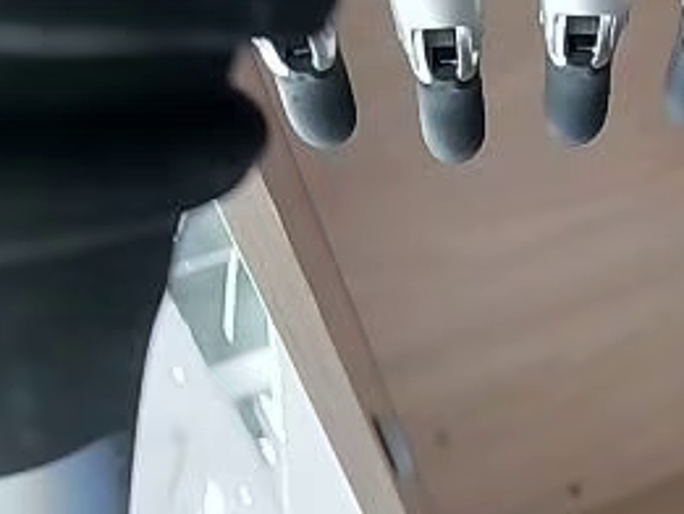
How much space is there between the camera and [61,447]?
65 millimetres

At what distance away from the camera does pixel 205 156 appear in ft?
0.215

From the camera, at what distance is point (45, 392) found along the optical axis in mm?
61

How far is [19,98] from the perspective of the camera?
0.053m

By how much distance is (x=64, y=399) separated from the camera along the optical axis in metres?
0.062

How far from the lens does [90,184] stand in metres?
0.057

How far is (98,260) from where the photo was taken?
0.059 meters

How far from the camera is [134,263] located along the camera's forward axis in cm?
6.2

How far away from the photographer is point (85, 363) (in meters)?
0.061
